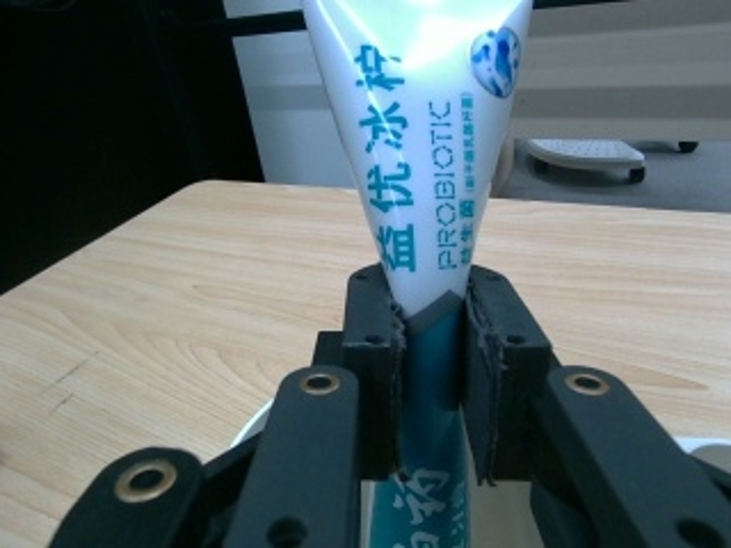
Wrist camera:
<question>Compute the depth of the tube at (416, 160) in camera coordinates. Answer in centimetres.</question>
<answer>approx. 8.0 centimeters</answer>
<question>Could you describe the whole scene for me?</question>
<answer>A black gripper is holding a white and teal tube with Chinese writing and the word PROBIOTIC on it. Behind it is a light table with a wood-grain top. In the background there is a grey floor with something pale standing on small dark wheels.</answer>
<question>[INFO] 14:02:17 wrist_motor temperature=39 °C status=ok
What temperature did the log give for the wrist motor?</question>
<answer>The log gave a wrist motor temperature of 39 °C.</answer>
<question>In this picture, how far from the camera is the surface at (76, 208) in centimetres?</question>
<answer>approx. 134.1 centimeters</answer>
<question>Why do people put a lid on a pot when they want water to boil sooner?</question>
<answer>The lid keeps heat and steam in, so the water heats up faster.</answer>
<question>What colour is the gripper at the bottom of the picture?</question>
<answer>Black</answer>
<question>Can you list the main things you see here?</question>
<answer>A toothpaste-like tube, black gripper jaws, a wooden-looking table</answer>
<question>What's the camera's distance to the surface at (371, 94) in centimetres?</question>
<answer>approx. 7.7 centimeters</answer>
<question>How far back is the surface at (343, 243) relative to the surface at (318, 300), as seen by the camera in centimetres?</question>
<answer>approx. 6.3 centimeters</answer>
